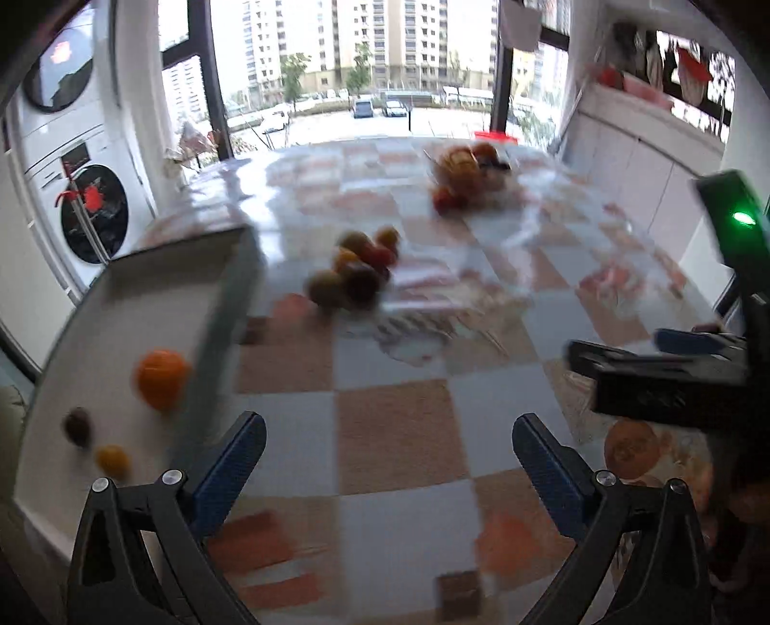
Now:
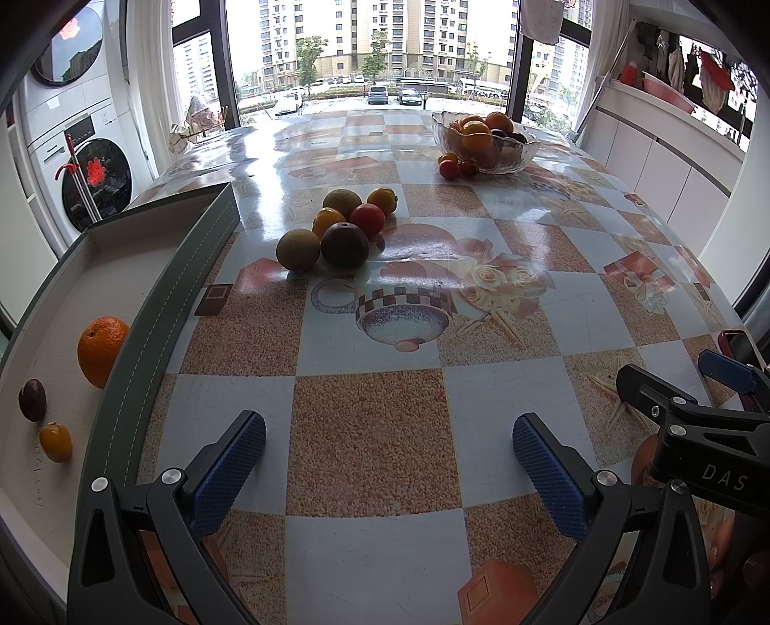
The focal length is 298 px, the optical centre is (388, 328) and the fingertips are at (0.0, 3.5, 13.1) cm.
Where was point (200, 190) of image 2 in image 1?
[223, 232]
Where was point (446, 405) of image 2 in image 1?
[452, 405]
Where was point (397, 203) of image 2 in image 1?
[398, 237]
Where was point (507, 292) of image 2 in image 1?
[495, 313]
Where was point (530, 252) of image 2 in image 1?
[513, 275]
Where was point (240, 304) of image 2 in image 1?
[278, 334]
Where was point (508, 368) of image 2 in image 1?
[499, 374]
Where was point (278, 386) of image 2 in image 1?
[319, 399]
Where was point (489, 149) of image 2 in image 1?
[476, 182]
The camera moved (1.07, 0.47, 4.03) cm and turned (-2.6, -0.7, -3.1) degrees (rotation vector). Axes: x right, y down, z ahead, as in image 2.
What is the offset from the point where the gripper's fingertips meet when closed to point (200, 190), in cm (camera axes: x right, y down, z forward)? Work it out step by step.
In image 1: (223, 232)
Lens distortion: too large to triangulate
Estimated depth ≈ 18.9 cm
Right of the camera ≈ -15.3 cm
Down from the camera ≈ -11.3 cm
Offset = (right, down, depth) − fingertips = (-15.3, -11.3, 18.9) − (0.0, 3.5, 13.1) = (-15.3, -14.8, 5.8) cm
Between the fingers? no
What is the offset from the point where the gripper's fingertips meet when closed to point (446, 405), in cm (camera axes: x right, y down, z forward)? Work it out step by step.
In image 1: (452, 405)
Lens distortion: too large to triangulate
Estimated depth ≈ 12.1 cm
Right of the camera ≈ 2.5 cm
Down from the camera ≈ 3.2 cm
Offset = (right, down, depth) − fingertips = (2.5, 3.2, 12.1) − (0.0, 3.5, 13.1) = (2.5, -0.3, -1.0) cm
Between the fingers? maybe
